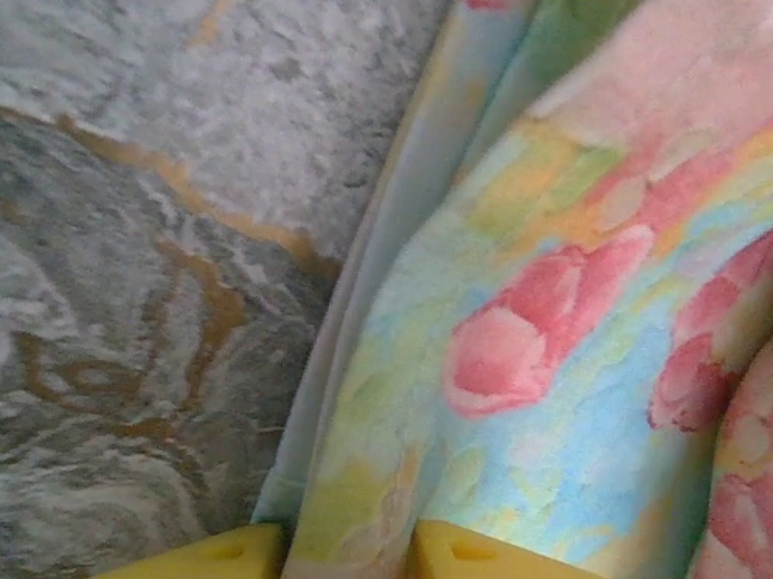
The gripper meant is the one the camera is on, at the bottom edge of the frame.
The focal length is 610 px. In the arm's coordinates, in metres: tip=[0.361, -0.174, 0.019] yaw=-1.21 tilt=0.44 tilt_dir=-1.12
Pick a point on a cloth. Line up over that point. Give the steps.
Cloth: pixel (562, 336)
Going straight down, the gripper lands at: (345, 554)
Gap right in the picture ≈ 0.035 m
Gap up in the picture ≈ 0.031 m
Picture right, in the arm's axes = (cos(yaw), sin(yaw)) = (cos(-1.21), sin(-1.21)) = (0.353, -0.936)
Picture up, in the arm's axes = (-sin(yaw), cos(yaw)) = (0.936, 0.353)
Move = gap right · picture right + gap up · picture up = 0.035 · (0.353, -0.936) + 0.031 · (0.936, 0.353) = (0.041, -0.022) m
New position = tip + move = (0.361, -0.174) + (0.041, -0.022) = (0.402, -0.196) m
Distance to move = √(0.041² + (-0.022)²) = 0.047 m
Lined up to begin with (within 0.02 m)? 0.047 ≥ 0.02, so no
